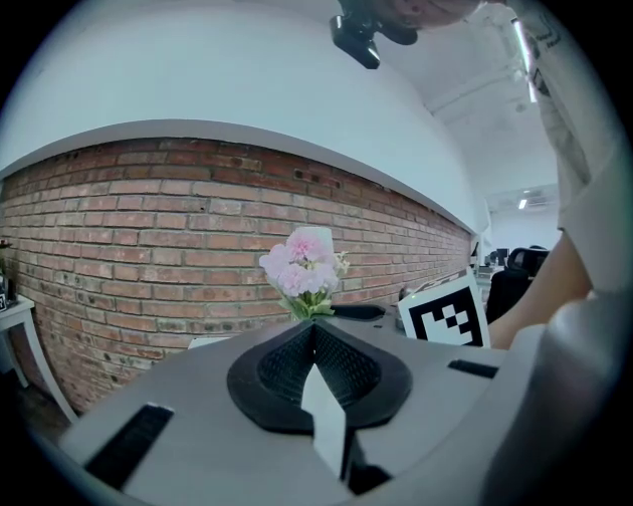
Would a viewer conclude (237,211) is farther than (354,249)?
No

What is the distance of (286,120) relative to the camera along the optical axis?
389mm

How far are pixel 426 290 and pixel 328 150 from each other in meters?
0.551

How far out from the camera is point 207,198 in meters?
0.422

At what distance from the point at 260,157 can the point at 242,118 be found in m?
0.171

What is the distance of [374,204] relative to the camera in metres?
0.764

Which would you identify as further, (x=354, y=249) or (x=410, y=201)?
(x=410, y=201)

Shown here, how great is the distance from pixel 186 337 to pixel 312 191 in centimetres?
72.9

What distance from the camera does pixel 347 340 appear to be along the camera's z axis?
7.6 cm

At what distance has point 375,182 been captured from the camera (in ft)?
2.533

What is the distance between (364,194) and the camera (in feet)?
2.395

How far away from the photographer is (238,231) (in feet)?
1.554

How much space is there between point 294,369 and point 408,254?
40.95 inches

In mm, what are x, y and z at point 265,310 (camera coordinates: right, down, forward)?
(-182, 209, 512)

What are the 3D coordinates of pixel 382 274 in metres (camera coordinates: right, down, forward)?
(0.359, 0.119, 0.788)

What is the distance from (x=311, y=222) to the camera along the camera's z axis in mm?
599

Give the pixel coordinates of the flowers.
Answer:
(306, 268)

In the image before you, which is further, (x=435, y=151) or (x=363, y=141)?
(x=435, y=151)
